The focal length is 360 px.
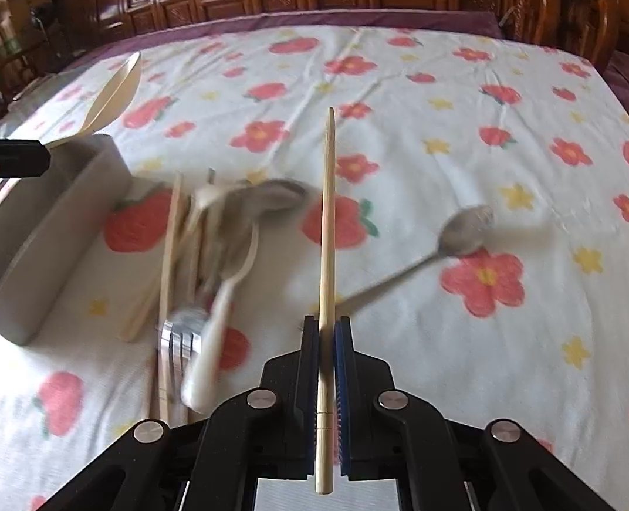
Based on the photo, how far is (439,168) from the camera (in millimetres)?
275

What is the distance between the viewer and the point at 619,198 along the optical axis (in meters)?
0.229

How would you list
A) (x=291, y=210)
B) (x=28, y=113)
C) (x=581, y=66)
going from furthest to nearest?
(x=28, y=113)
(x=581, y=66)
(x=291, y=210)

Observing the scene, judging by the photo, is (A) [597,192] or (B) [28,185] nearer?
(A) [597,192]

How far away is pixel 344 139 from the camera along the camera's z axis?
0.316m

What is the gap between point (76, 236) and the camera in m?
0.261

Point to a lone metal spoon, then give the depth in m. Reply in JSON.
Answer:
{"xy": [463, 229], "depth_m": 0.220}

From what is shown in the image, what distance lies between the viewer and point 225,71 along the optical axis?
0.471 m

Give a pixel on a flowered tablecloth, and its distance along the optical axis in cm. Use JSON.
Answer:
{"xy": [445, 149], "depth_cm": 29.0}

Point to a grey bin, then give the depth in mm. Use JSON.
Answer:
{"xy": [34, 248], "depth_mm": 217}

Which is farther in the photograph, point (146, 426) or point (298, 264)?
point (298, 264)

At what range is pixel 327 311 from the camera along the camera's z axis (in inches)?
5.13

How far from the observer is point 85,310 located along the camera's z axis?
0.235 m

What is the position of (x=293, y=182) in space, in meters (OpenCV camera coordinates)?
(-0.017, -0.058, 0.282)

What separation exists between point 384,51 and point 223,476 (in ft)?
1.711

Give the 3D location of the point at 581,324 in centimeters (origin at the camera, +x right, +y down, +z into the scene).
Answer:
(16.3, 4.5, 17.5)

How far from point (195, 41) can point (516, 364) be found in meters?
0.756

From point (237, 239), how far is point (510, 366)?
197 mm

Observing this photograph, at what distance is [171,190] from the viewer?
1.002 feet

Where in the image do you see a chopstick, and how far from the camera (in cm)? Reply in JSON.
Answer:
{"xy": [326, 254], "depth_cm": 15.0}

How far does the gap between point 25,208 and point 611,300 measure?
528mm
